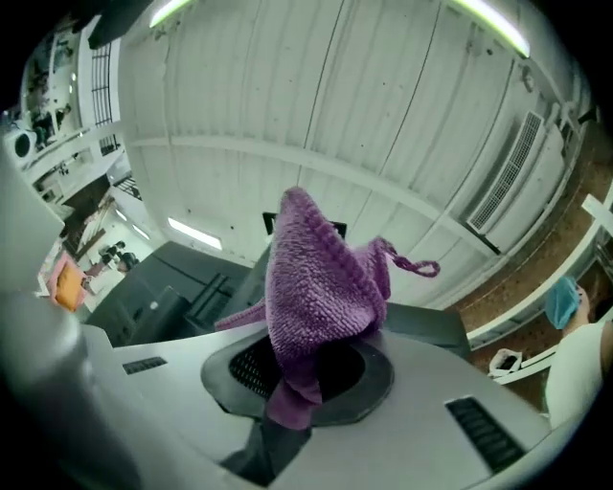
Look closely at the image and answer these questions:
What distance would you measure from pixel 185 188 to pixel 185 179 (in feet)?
0.571

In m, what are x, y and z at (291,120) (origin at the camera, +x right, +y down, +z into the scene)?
(-0.107, -1.130, 1.045)

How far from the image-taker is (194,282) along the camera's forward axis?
1.193 ft

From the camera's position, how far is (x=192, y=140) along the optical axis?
118.1 cm

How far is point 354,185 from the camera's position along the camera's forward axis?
1281 mm

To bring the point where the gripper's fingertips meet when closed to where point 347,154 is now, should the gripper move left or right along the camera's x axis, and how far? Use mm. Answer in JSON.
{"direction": "right", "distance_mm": 392}

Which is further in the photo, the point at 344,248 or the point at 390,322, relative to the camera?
the point at 390,322

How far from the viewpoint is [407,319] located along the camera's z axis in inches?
11.93

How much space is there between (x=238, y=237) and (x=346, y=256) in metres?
2.490

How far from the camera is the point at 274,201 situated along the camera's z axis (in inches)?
65.28

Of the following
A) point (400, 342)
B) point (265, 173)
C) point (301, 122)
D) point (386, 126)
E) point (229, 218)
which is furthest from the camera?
point (229, 218)

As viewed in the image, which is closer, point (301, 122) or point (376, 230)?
point (301, 122)

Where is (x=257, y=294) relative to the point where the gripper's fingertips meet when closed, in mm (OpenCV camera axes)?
(-72, 28, 126)

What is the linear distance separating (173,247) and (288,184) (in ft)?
4.067

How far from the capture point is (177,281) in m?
0.358

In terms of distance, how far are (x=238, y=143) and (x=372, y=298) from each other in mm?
1600

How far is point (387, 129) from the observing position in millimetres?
889

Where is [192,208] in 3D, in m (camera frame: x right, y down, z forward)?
(-1.959, -0.684, 2.158)

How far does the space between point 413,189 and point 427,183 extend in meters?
0.152

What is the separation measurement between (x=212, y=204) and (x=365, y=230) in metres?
2.194

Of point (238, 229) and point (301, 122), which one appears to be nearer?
point (301, 122)

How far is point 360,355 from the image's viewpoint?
0.058m

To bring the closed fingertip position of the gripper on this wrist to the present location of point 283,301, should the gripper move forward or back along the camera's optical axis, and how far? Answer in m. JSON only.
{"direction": "back", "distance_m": 0.033}

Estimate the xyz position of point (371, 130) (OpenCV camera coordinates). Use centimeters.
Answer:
(55.4, -95.4, 93.7)

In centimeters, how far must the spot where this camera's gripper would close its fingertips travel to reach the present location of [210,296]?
29.7

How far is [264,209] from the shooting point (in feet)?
5.810

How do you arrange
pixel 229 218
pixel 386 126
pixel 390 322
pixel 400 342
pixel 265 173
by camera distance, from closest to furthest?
pixel 400 342 → pixel 390 322 → pixel 386 126 → pixel 265 173 → pixel 229 218
